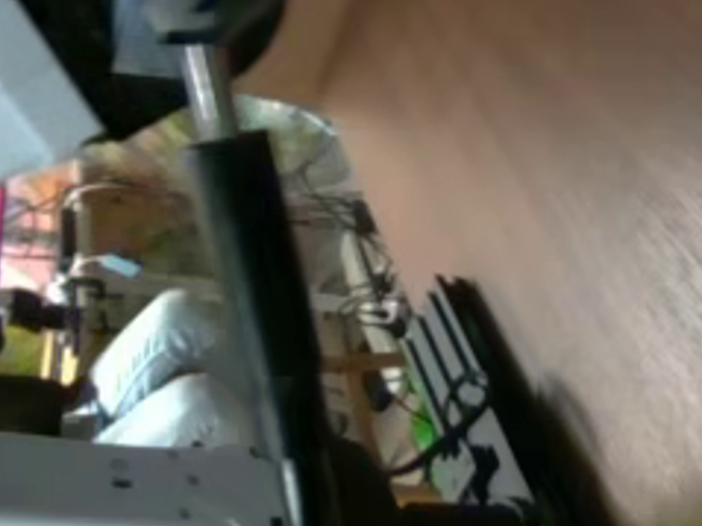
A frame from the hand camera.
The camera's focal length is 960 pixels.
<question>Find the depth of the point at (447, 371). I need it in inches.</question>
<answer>23.1 inches</answer>
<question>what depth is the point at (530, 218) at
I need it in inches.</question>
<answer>21.9 inches</answer>
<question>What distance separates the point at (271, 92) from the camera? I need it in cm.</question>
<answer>98.8 centimetres</answer>
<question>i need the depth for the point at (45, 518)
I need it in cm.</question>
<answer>34.8 centimetres</answer>
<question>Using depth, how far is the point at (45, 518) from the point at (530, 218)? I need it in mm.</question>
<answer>325 millimetres</answer>
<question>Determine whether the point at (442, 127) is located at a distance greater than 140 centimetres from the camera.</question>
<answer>no</answer>
